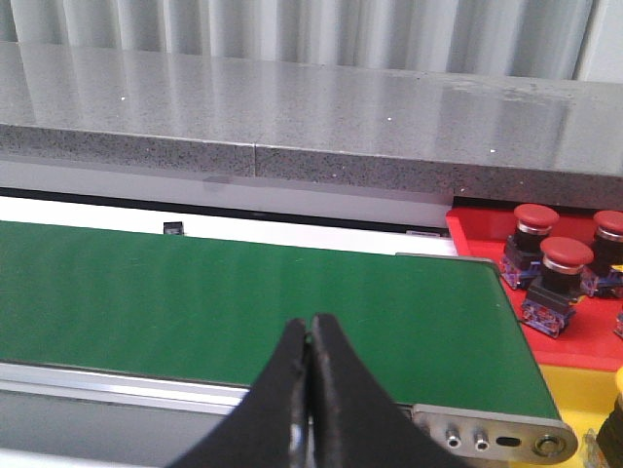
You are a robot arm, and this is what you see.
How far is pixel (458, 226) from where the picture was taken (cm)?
Along the camera's viewing axis, pixel (458, 226) is 50.8 cm out.
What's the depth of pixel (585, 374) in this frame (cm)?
Seen from the camera, pixel (585, 374) lies at a depth of 32.6 cm.
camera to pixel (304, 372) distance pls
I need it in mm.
The range from the camera to pixel (304, 372) is 87 mm.
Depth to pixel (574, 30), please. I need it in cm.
Pixel (574, 30) sits 97.2 cm from the camera.
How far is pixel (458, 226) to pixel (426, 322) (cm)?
Straight-line distance, pixel (458, 226) to pixel (426, 322): 22.9 cm.
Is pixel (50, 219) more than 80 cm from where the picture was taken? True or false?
False
